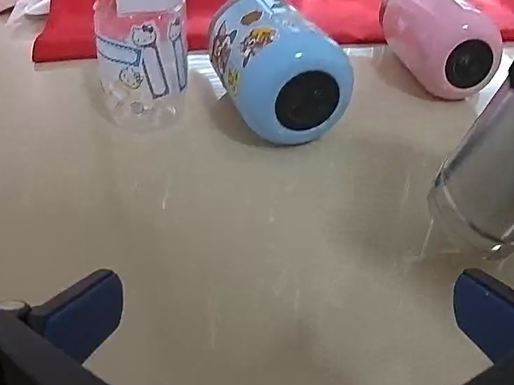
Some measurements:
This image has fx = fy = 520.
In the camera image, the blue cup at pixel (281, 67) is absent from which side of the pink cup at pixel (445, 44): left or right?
right
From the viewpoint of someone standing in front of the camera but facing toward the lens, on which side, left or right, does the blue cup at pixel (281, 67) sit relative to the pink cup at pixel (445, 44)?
right
